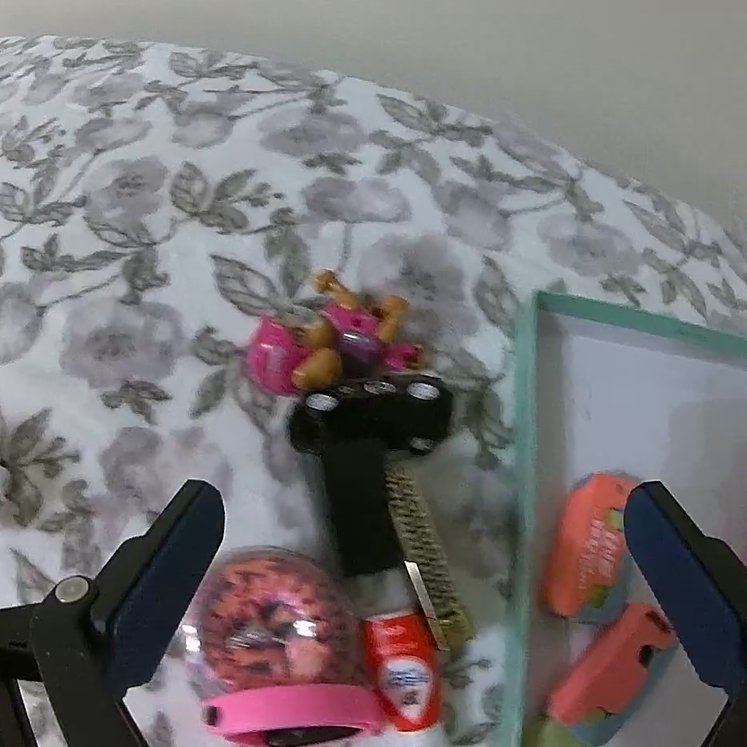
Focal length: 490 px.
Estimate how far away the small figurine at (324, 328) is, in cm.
23.1
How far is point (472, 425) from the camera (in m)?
0.238
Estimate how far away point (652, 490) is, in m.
0.099
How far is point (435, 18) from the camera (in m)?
0.330
